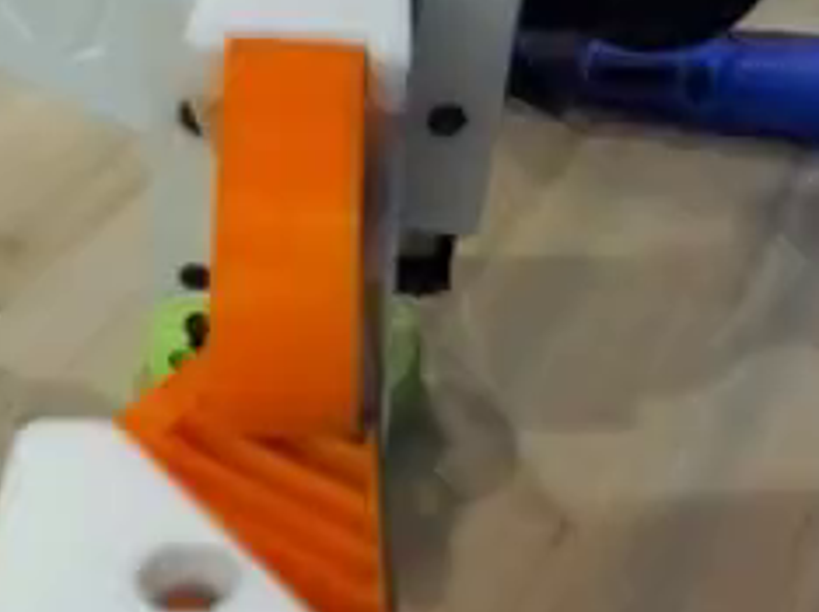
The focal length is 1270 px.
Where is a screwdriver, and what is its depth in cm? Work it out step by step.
Location: (750, 75)
Edge pixels: (744, 135), (753, 34)
Size in the image = √((753 − 744)² + (135 − 34)²) = 101 px
Physical size ≈ 4.4 cm
Depth = focal length × physical size ÷ size in the image = 1270 × 4.4 ÷ 101 = 55.3 cm
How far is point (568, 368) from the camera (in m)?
0.441
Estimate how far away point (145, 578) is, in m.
0.107
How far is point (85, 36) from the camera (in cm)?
27.1
